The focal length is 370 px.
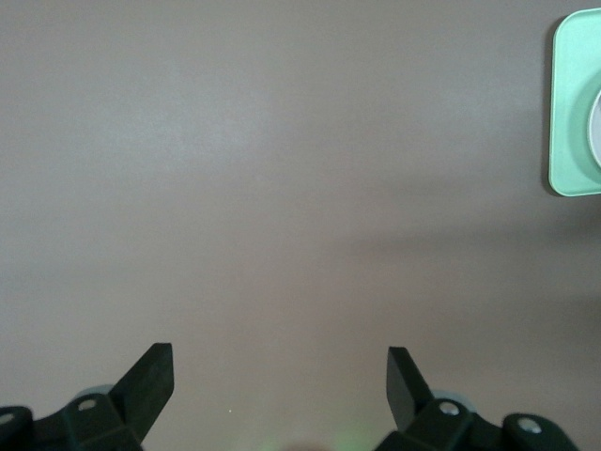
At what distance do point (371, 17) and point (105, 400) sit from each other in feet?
1.894

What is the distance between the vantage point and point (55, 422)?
0.341 feet

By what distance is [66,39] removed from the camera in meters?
0.540

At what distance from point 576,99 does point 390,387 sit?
60.5cm

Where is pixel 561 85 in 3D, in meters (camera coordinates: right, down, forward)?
(0.386, -0.216, 0.540)

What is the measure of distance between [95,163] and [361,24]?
1.514 ft

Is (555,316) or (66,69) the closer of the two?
(66,69)

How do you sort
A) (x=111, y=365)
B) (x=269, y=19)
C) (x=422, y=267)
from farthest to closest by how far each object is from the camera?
(x=111, y=365)
(x=422, y=267)
(x=269, y=19)

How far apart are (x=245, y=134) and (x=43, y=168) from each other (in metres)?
0.331

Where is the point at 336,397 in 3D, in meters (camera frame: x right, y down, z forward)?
(0.059, 0.300, 0.646)

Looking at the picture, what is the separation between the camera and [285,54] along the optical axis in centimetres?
54.0

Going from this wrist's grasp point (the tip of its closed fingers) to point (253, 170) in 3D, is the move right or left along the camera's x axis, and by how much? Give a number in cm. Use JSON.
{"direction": "left", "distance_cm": 6.9}

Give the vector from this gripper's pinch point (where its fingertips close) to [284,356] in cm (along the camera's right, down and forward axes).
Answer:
(-2.3, 15.9, 46.9)

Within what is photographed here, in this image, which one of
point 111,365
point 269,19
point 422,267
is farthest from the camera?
point 111,365

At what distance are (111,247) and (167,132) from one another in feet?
0.700

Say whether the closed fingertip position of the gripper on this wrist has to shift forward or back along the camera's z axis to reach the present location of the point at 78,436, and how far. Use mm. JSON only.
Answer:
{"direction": "back", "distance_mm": 71}

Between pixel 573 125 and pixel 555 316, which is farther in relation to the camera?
pixel 555 316

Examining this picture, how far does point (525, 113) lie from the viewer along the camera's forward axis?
21.71 inches

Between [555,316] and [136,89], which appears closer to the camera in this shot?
[136,89]

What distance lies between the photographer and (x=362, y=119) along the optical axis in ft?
1.828

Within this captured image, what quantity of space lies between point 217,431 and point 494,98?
2.408ft

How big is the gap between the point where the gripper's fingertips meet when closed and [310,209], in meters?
0.431

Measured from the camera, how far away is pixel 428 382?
0.637m

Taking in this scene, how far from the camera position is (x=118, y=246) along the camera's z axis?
0.601 m

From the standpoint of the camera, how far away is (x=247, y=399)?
2.131 feet

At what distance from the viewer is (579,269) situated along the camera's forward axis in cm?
59.6

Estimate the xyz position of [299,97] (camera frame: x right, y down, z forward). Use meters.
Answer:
(-0.007, -0.201, 0.552)
